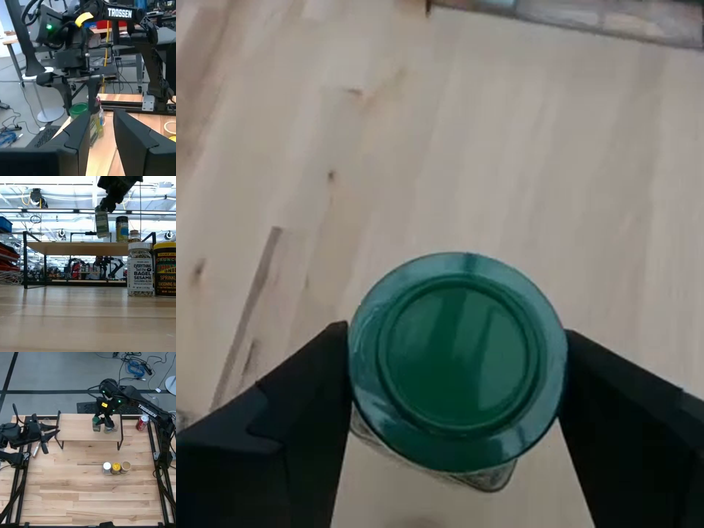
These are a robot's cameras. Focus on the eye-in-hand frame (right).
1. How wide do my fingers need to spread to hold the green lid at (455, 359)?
Probably around 1.7 inches.
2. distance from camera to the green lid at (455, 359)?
3.7 inches.
